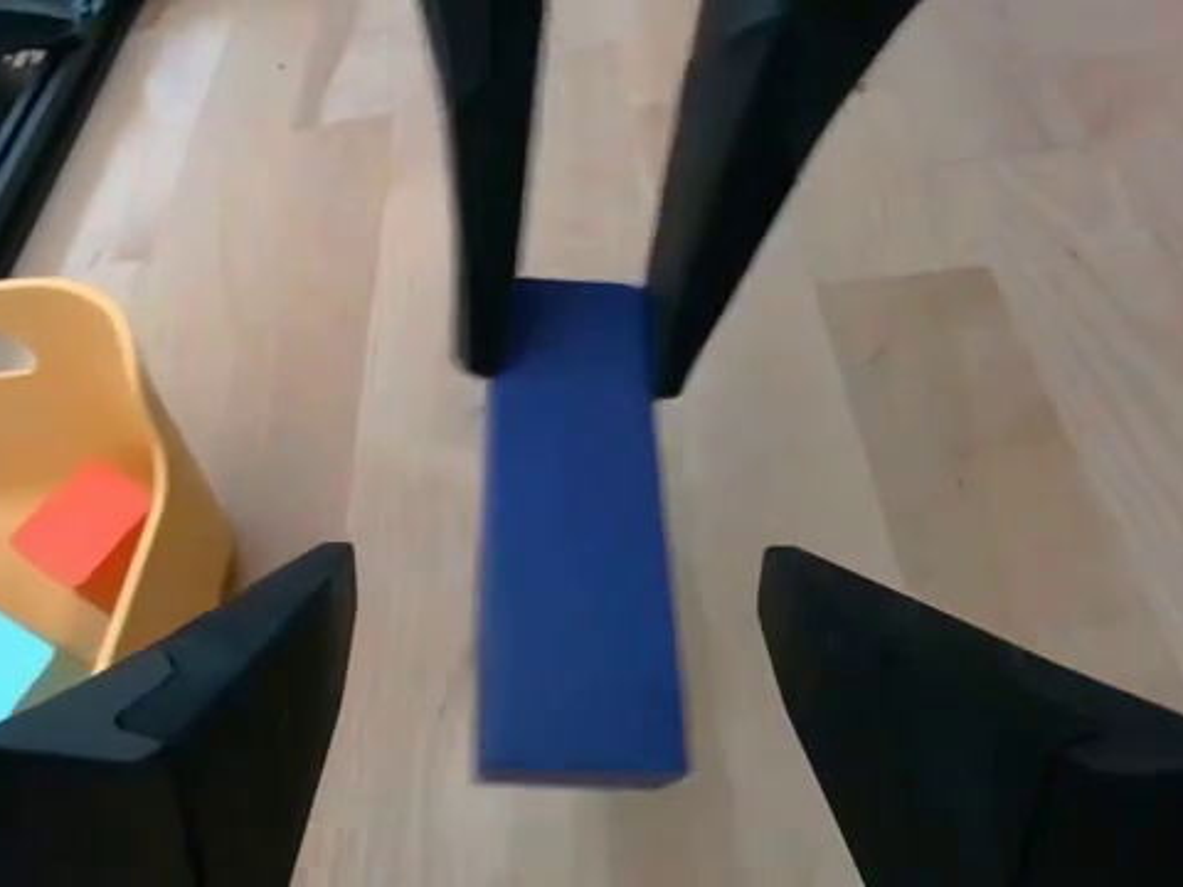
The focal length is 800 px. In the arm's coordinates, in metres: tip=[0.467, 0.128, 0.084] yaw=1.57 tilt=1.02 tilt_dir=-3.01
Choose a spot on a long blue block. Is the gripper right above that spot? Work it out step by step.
Long blue block: at (580, 686)
Spot straight below the gripper: (566, 591)
Offset right in the picture ≈ 0.002 m
Offset up in the picture ≈ -0.017 m
Picture right, in the arm's axes = (cos(yaw), sin(yaw)) = (cos(1.57), sin(1.57)) = (0.001, 1.000)
Picture up, in the arm's axes = (-sin(yaw), cos(yaw)) = (-1.000, 0.001)
Move = offset right × picture right + offset up × picture up = 0.002 × (0.001, 1.000) + (-0.017) × (-1.000, 0.001) = (0.017, 0.002) m
Target = tip + move = (0.467, 0.128) + (0.017, 0.002) = (0.484, 0.130) m
Length of the move = √(0.017² + 0.002²) = 0.017 m
Lined up (within 0.02 m)? 0.017 < 0.02, so yes
